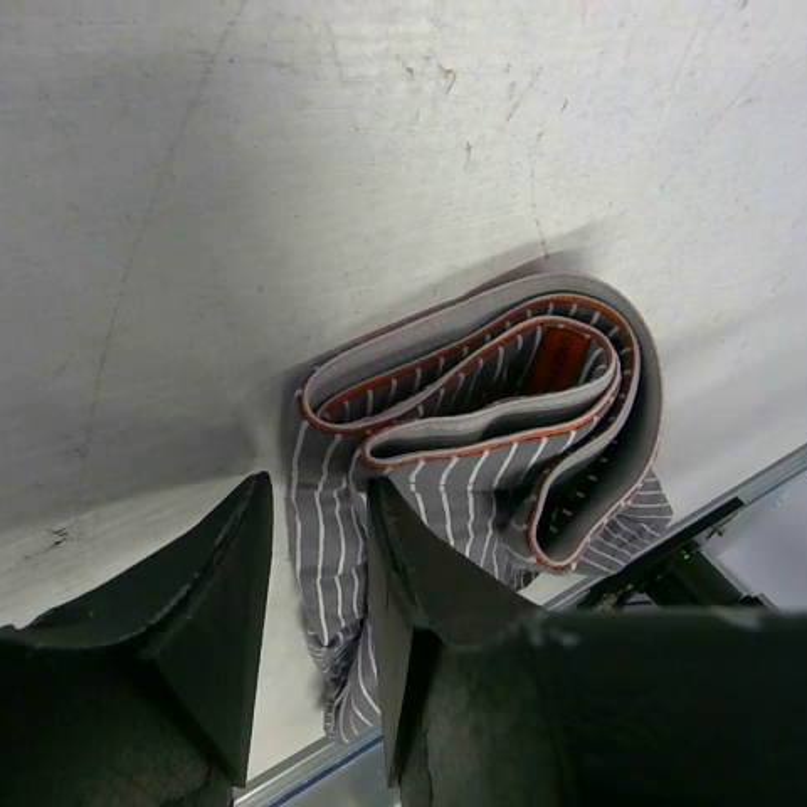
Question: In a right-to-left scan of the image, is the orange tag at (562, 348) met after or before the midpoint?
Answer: Before.

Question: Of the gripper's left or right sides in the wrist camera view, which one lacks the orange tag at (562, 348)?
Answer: Left.

